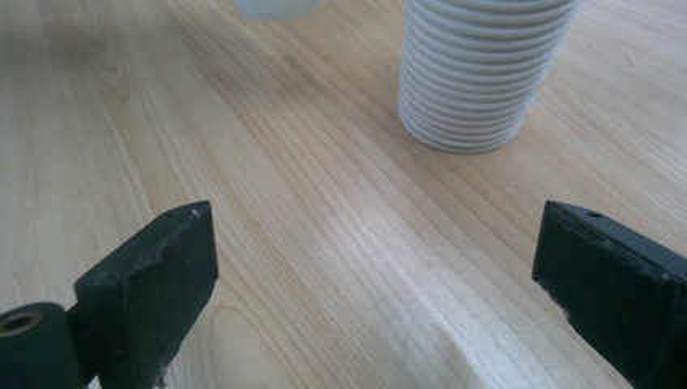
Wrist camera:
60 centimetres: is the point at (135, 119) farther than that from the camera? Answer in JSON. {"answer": false}
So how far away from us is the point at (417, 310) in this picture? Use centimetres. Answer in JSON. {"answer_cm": 14.6}
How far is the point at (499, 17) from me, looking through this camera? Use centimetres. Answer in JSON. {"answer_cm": 13.0}
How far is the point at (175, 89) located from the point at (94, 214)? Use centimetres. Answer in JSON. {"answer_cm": 10.0}
